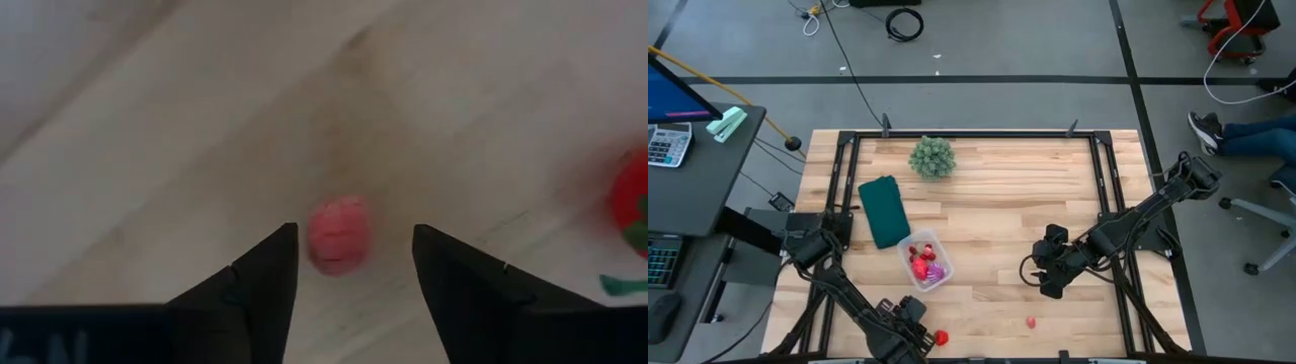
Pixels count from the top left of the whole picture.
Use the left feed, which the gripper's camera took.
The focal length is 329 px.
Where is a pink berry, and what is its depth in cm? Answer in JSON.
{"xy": [339, 234], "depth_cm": 11.1}
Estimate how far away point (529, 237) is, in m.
0.116
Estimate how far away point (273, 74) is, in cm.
11.5
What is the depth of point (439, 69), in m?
0.110
